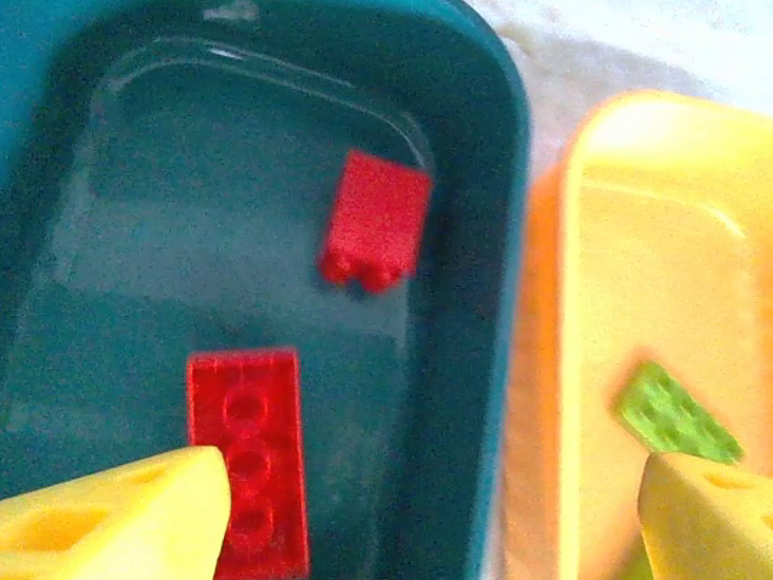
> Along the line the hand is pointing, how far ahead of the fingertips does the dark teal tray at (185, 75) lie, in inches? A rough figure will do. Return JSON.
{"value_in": 6}
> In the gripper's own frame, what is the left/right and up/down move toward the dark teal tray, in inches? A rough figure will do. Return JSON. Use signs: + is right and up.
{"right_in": -4, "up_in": 2}
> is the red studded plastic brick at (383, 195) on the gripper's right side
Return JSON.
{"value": false}
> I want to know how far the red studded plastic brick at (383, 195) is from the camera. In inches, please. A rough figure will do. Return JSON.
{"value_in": 8}
